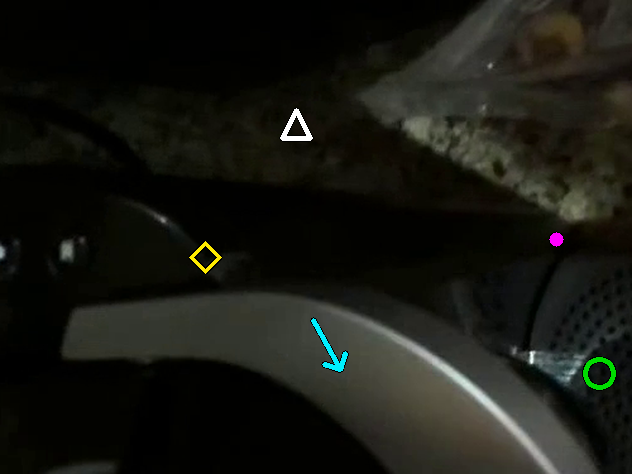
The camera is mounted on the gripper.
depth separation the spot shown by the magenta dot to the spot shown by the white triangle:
10.5 centimeters
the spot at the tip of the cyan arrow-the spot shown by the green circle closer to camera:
The spot at the tip of the cyan arrow
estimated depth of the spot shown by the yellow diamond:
22.2 centimeters
